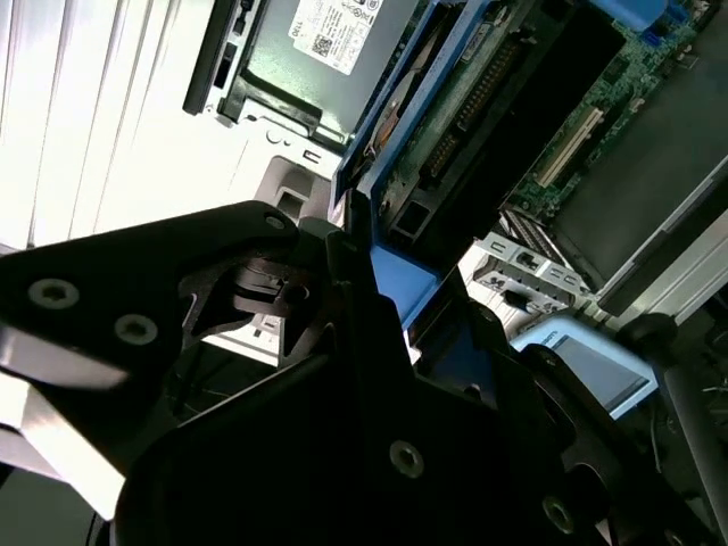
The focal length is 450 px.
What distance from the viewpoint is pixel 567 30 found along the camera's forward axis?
11.0 centimetres

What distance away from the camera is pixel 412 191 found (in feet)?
0.44

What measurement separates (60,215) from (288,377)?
20.82 inches

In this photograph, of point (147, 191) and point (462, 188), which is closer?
point (462, 188)

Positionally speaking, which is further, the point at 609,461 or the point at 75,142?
the point at 75,142

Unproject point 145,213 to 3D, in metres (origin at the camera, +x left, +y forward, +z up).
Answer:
(0.238, 0.493, 0.064)

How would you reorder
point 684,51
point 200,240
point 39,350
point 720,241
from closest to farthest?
point 39,350 < point 200,240 < point 684,51 < point 720,241

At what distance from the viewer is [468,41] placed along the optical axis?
0.13 m

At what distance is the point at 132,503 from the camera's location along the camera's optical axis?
5.3cm

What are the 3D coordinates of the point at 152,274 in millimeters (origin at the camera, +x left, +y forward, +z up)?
(36, 78, -1)

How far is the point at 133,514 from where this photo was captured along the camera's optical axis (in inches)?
2.06

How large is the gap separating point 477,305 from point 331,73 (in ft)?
0.66

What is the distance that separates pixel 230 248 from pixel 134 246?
18 millimetres

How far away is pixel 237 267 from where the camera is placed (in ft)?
0.33

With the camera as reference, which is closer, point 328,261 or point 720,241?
point 328,261

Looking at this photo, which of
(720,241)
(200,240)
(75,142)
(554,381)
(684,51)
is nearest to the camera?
(200,240)

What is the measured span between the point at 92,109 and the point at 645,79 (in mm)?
525

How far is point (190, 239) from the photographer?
9.0 centimetres

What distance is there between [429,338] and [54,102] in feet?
1.54

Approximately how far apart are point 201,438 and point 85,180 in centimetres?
50.3

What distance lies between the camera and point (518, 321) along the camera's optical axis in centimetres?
57.9

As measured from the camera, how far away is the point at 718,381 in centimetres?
167.4

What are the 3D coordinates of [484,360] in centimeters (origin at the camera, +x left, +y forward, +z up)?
(-2.9, 10.7, -2.1)
